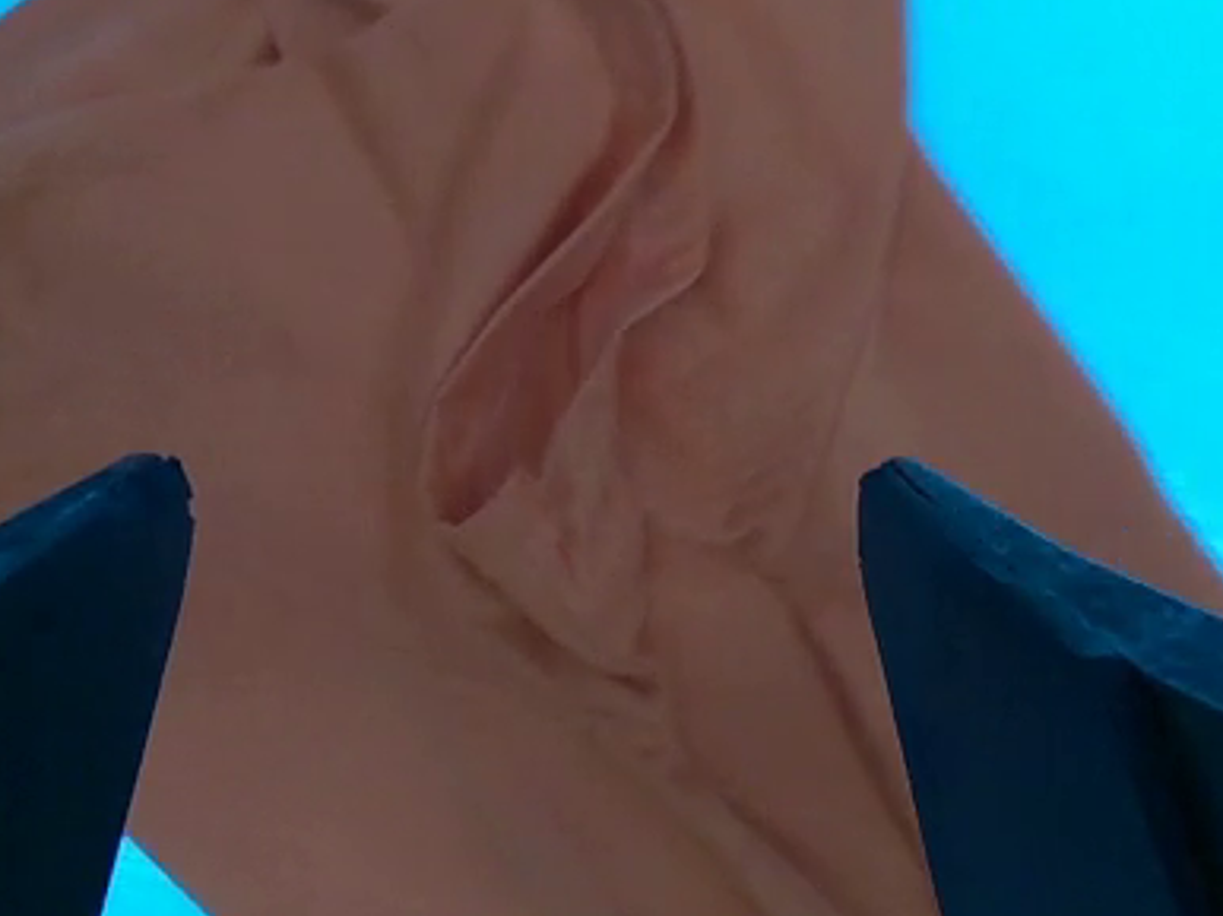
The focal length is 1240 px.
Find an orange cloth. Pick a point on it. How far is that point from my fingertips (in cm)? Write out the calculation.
Where the fingertips would meet: pixel (523, 482), depth ≈ 14.9 cm
Orange cloth: pixel (454, 185), depth ≈ 27.5 cm
Ahead = object depth − fingertip depth = 27.5 − 14.9 = 12.6 cm
Right of the fingertips ≈ -2.0 cm
Down from the fingertips ≈ -5.2 cm
Distance = √(ahead² + right² + down²) = √(12.6² + (-2.0)² + (-5.2)²) = 13.8 cm
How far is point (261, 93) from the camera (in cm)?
27.9
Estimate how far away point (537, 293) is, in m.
0.27
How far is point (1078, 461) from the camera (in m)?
0.29
